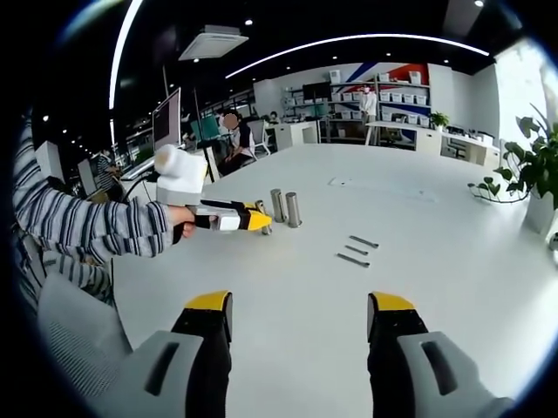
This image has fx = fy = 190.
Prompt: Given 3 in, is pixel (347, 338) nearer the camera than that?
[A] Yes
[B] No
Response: [B]

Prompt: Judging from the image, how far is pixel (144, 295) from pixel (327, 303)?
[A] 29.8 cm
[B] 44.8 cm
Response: [A]

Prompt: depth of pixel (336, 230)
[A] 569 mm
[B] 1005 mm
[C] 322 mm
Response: [C]

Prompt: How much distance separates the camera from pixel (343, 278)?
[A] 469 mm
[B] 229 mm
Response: [B]

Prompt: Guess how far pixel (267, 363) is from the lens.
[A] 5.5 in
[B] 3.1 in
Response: [A]

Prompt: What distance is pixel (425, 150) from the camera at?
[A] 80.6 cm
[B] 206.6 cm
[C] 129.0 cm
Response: [B]

